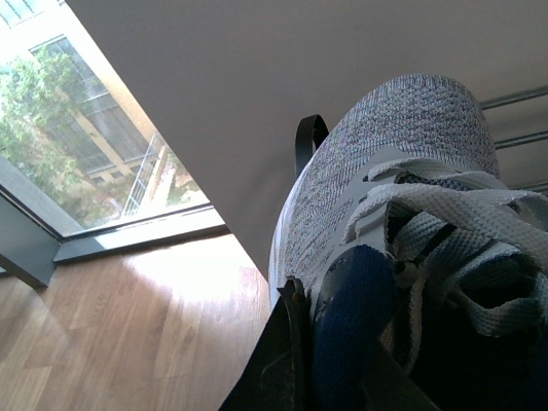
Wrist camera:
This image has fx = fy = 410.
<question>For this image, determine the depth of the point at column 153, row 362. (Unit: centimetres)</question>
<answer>roughly 120.1 centimetres</answer>
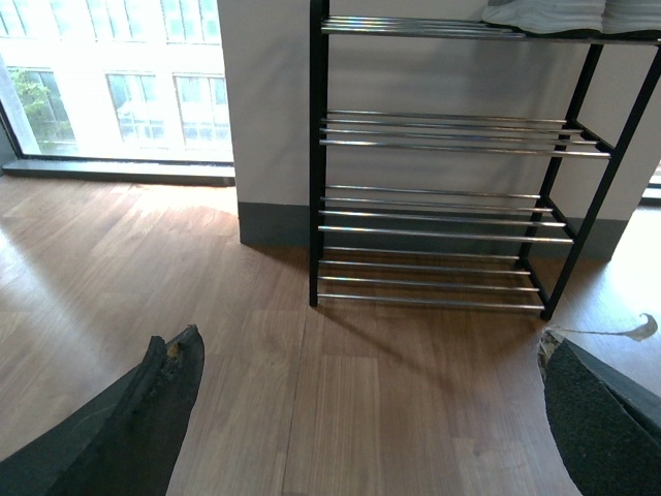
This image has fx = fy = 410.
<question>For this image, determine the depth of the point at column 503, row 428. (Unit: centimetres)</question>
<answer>roughly 63.6 centimetres</answer>
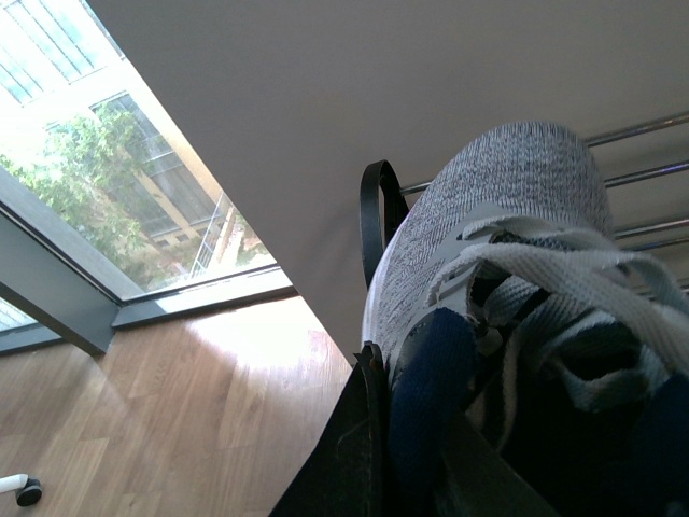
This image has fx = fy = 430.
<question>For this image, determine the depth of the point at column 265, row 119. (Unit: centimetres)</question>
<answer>roughly 42.1 centimetres</answer>
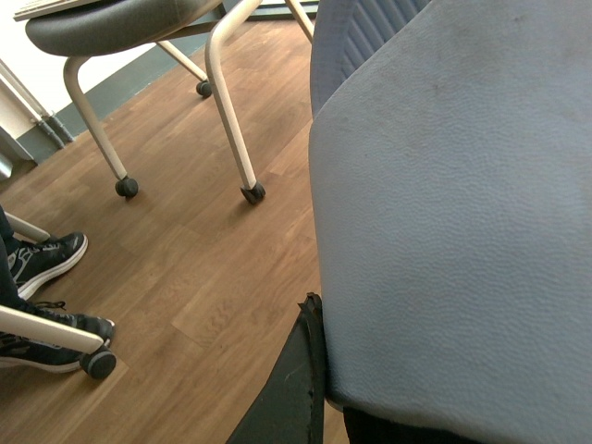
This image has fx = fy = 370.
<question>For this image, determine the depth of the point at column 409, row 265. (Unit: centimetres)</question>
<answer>roughly 6.4 centimetres</answer>
